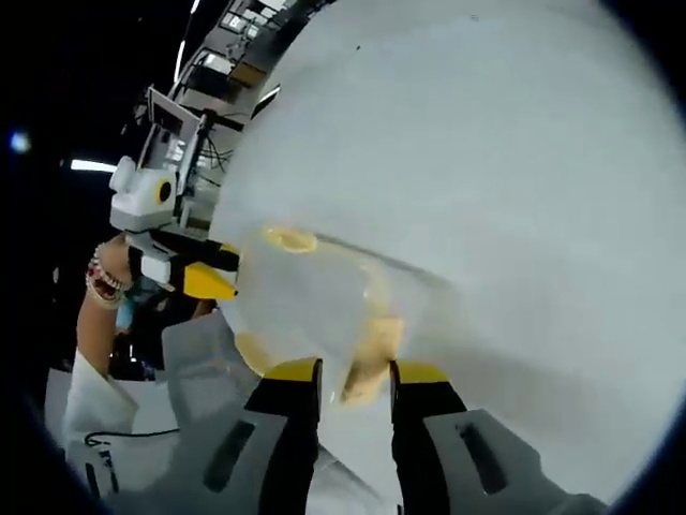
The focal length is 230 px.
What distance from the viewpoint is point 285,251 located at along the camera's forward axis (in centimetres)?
29.7

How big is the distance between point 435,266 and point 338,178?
0.493ft

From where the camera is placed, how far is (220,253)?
22.6cm

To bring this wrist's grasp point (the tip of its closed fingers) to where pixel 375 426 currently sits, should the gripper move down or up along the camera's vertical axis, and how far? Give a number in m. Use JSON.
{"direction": "down", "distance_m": 0.103}

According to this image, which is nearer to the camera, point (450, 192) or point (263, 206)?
point (450, 192)

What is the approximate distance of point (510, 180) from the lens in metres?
0.128

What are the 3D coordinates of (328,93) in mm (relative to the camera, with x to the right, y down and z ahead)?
(-37, -270, 293)

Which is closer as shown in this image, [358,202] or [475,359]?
[475,359]

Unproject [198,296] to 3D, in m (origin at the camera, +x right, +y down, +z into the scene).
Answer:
(-0.135, 0.031, 0.166)

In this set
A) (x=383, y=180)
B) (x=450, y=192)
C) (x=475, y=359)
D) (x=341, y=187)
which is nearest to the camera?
(x=475, y=359)

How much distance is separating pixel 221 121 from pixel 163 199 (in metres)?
0.757

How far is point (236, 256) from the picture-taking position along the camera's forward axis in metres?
0.236

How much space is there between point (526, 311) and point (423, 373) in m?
0.088

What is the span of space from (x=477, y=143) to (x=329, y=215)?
169 mm

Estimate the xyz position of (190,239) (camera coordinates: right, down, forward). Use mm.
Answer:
(-186, -25, 214)

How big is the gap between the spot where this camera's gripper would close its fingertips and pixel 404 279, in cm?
7.3

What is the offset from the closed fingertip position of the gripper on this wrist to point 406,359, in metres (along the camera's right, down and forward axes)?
(0.033, 0.025, 0.041)

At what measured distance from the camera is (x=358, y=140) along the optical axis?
23.3 centimetres

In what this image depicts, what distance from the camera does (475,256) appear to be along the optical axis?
0.144 metres

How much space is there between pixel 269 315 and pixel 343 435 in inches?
7.62

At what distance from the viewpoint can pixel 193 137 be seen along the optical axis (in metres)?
0.519

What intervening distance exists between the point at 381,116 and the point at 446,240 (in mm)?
161

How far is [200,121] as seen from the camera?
0.500 metres

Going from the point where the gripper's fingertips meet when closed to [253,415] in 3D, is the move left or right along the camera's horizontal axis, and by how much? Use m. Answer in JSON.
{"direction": "left", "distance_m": 0.045}

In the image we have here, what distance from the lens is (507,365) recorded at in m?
0.117

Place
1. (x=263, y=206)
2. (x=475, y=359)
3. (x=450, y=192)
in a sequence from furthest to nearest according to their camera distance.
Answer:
1. (x=263, y=206)
2. (x=450, y=192)
3. (x=475, y=359)

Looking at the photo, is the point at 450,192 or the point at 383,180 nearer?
the point at 450,192
